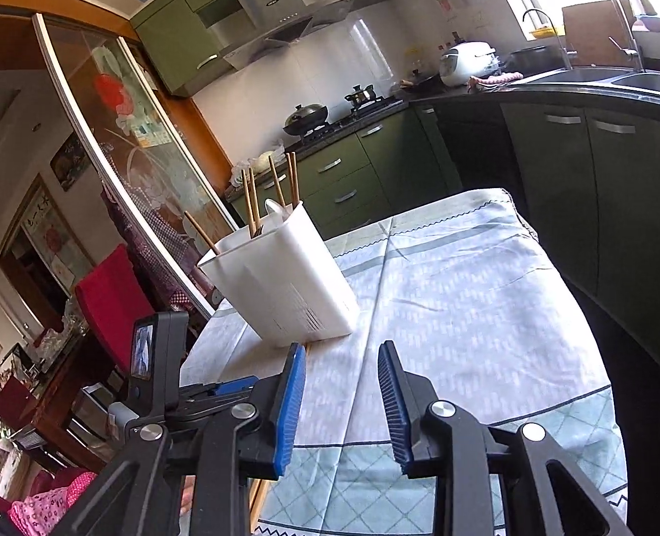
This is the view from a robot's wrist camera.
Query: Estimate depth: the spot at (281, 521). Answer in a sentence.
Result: The spot at (281, 521) lies at roughly 191 millimetres from the camera.
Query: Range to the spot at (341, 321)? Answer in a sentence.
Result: The camera sees the spot at (341, 321) at a depth of 344 millimetres.
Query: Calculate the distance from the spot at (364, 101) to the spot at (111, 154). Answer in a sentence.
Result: As the crow flies, the spot at (364, 101) to the spot at (111, 154) is 1557 millimetres.
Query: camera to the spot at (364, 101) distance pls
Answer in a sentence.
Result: The spot at (364, 101) lies at roughly 1813 millimetres from the camera.
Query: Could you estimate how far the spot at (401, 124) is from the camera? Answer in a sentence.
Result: The spot at (401, 124) lies at roughly 1653 millimetres from the camera.
